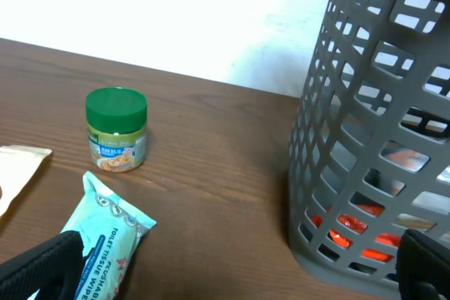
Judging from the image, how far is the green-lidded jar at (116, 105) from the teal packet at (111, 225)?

It's about 13.4 centimetres.

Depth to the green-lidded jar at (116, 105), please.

Close to 29.6 centimetres.

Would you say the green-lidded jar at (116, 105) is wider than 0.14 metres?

No

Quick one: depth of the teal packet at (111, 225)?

Looks like 22.5 centimetres.

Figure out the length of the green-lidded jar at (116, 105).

Looks like 9.9 centimetres.

